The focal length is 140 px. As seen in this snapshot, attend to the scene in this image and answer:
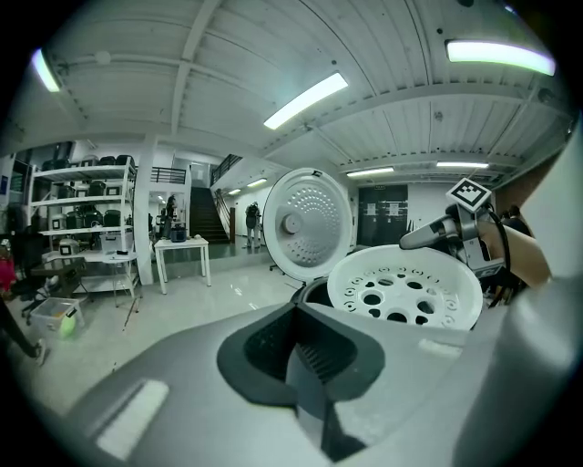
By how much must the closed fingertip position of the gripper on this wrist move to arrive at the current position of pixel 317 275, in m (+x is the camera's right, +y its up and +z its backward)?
(0.052, -0.042, -0.212)

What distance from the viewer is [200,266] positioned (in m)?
2.441

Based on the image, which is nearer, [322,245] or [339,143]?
[322,245]

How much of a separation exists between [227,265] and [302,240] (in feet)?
9.792

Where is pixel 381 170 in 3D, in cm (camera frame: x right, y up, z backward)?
(205.1, 151.4, -268.1)

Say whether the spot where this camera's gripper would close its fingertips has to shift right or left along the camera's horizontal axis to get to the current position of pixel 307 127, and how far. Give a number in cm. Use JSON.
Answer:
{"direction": "right", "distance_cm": 21.5}

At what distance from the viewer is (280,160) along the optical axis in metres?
3.423

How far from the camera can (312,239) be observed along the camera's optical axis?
1.076 feet

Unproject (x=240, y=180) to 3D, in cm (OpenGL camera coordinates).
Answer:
(-203.1, 215.2, -493.7)

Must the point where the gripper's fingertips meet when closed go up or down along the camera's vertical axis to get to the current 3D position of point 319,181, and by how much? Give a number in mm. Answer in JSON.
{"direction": "up", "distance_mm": 186}

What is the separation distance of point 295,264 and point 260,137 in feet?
10.252

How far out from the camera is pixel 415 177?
3232mm

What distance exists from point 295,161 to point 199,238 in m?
3.079

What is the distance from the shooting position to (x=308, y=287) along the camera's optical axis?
0.908 feet

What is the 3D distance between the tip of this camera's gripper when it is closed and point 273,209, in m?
0.188

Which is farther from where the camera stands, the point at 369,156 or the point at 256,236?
the point at 256,236

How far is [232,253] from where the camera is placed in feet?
10.878

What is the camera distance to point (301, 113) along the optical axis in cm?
178.1

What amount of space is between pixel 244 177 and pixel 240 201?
1.202 meters

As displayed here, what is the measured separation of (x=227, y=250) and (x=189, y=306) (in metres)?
2.240

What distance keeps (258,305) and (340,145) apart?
3.425 metres

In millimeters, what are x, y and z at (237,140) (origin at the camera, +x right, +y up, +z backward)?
(-1209, 2080, -2555)

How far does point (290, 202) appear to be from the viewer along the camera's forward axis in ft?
0.949

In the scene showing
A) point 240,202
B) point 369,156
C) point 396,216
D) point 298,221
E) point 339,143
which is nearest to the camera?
point 298,221

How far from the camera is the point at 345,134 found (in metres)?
2.217

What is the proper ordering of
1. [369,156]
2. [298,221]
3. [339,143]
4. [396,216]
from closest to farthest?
[298,221]
[339,143]
[369,156]
[396,216]
